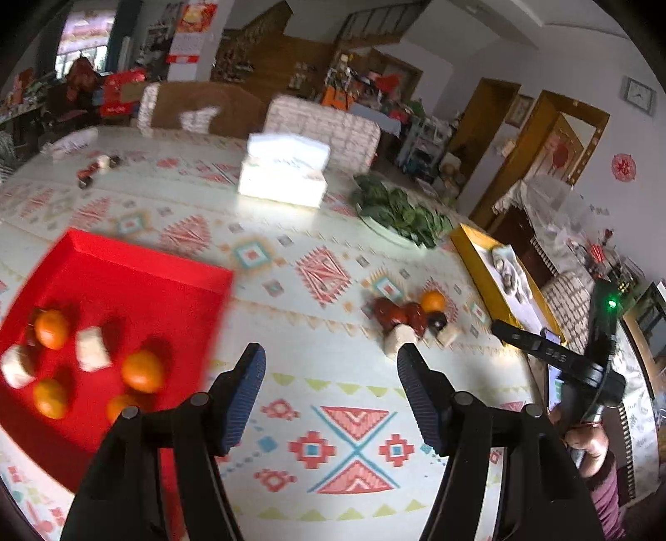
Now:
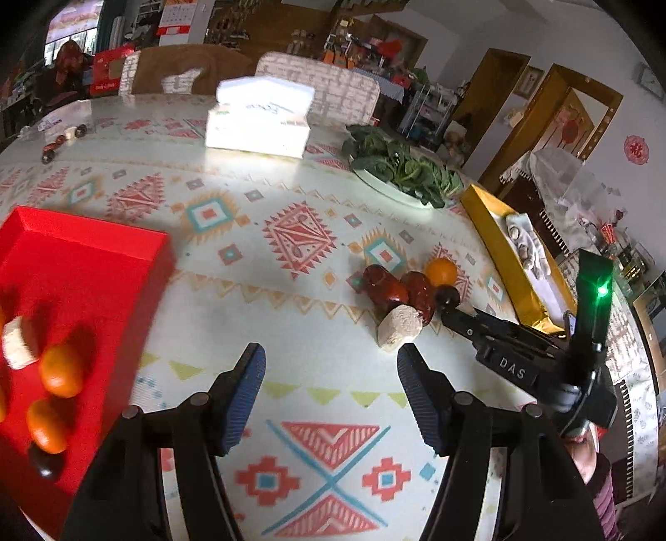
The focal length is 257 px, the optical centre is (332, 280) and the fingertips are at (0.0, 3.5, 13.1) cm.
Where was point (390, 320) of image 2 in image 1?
[394, 335]
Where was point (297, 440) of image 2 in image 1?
[332, 419]
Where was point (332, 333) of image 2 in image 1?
[352, 346]
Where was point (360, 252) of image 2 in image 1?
[369, 287]
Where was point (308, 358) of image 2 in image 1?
[337, 362]
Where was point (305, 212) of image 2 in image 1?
[325, 255]
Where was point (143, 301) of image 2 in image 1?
[219, 321]
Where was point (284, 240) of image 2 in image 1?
[313, 278]
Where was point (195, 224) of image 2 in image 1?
[242, 263]
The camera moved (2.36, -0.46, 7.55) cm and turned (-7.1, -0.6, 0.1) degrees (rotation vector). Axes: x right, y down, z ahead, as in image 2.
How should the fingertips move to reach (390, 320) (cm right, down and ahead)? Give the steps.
Match in image 1: (394, 335)
Lens distortion: too large to triangulate
Depth by eye: about 17.7 cm
Right of the camera: about 4.2 cm
Down from the camera: about 2.8 cm
From the fingertips = (right, down, depth) - fingertips = (4.2, 2.8, 17.7) - (0.0, 3.5, 13.1) = (4.2, -0.7, 4.6) cm
Between the fingers? no
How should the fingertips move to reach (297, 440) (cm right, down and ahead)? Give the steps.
Match in image 1: (332, 419)
Lens distortion: too large to triangulate
Depth by eye: about 13.4 cm
Right of the camera: about -2.1 cm
Down from the camera: about 9.7 cm
From the fingertips = (right, down, depth) - fingertips = (-2.1, 9.7, 13.4) - (0.0, 3.5, 13.1) = (-2.1, 6.2, 0.3) cm
Between the fingers? no
